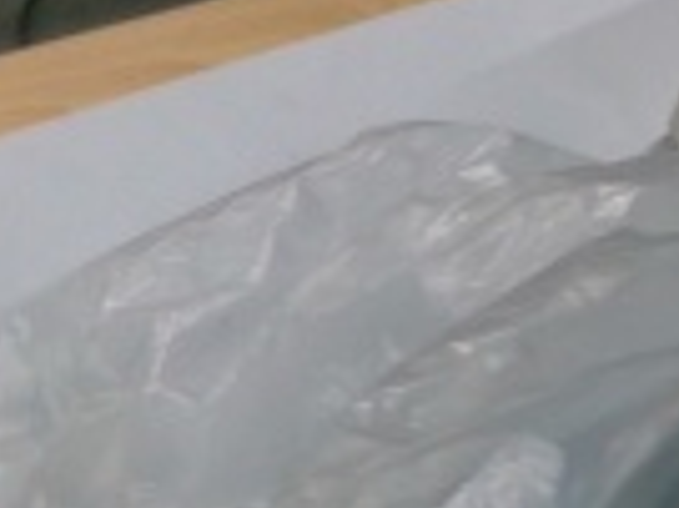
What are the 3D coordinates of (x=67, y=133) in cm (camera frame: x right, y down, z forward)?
(-9.4, -4.1, 37.7)

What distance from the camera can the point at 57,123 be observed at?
0.378 meters

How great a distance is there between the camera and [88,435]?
0.878 ft

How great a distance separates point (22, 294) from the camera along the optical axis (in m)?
0.319

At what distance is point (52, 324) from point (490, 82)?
240mm

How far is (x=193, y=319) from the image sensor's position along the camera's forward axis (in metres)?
0.289

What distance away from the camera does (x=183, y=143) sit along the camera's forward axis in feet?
1.267

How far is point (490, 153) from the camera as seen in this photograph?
319 millimetres

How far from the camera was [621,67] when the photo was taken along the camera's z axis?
496mm

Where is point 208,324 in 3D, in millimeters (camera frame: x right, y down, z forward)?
(-35, 19, 288)

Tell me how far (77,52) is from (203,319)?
193 mm

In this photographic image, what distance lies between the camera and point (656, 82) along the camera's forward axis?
19.45 inches

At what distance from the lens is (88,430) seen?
0.269 meters

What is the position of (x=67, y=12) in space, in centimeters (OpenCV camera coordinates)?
(-39.6, -34.8, 160.4)
